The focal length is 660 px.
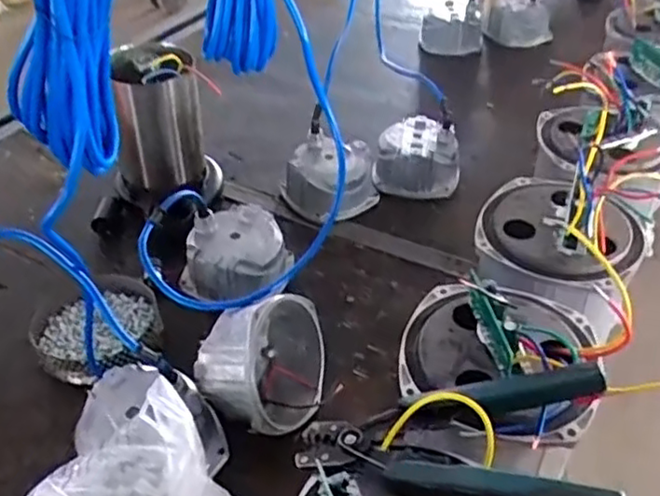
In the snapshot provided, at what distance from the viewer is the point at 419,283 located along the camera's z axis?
0.854 meters

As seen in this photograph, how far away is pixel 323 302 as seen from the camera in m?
0.824

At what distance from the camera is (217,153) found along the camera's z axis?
3.608 feet

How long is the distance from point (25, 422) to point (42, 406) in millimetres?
24

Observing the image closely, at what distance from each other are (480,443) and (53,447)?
473mm

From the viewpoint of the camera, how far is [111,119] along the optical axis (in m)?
0.541

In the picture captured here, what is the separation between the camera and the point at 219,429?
25.70 inches

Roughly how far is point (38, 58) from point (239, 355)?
30.2 centimetres

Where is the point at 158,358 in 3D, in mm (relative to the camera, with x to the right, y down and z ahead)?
(-157, 101, 605)

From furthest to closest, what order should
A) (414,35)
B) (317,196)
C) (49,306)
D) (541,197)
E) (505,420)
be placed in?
(414,35) > (317,196) > (49,306) > (541,197) > (505,420)

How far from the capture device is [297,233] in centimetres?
94.5

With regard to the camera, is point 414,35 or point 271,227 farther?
point 414,35

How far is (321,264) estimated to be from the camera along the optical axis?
0.880 metres

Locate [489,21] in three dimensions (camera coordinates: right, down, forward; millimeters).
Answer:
(352, -498, 1456)

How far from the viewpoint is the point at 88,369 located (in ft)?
2.356

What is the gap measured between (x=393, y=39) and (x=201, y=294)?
89.0 cm

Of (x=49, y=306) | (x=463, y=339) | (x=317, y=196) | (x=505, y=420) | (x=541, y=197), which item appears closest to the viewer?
(x=505, y=420)

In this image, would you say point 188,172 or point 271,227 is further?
point 188,172

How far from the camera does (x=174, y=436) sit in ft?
1.583

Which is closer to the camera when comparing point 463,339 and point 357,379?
point 463,339

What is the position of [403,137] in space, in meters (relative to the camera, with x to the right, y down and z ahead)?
(0.112, -0.169, 1.013)

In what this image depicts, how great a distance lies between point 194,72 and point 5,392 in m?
0.461

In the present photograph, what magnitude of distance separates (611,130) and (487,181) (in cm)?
39.2
